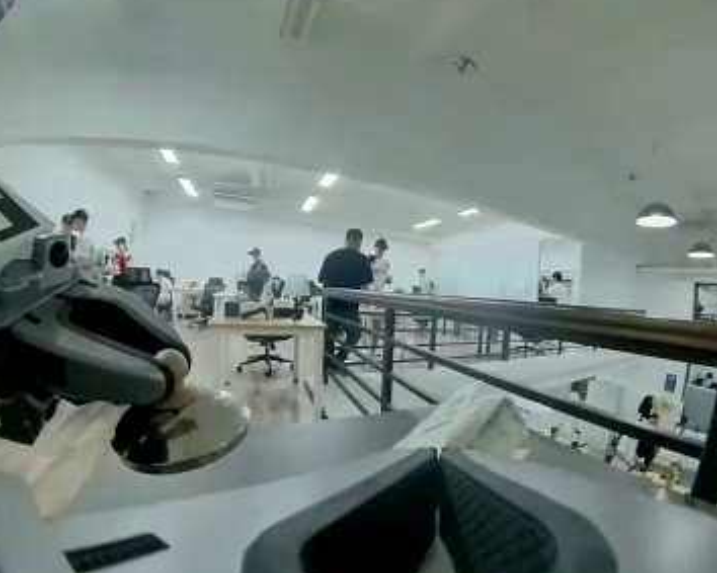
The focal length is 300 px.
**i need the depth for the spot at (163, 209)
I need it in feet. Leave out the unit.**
21.1

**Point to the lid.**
(193, 438)

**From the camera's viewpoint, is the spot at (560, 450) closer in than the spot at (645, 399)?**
Yes

